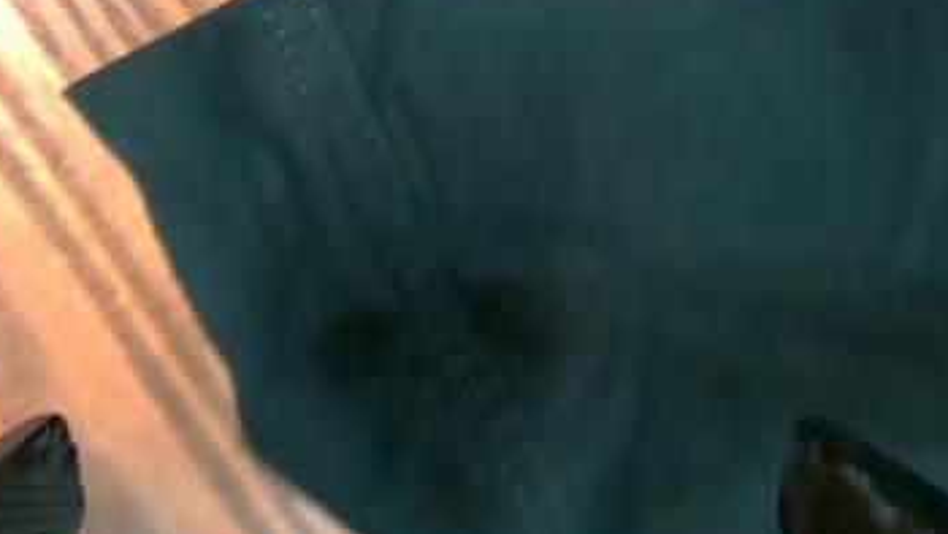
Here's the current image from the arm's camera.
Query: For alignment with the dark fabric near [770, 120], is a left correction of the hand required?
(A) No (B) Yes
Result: A
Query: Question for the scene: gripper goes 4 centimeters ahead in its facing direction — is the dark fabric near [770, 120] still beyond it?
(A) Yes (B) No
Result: A
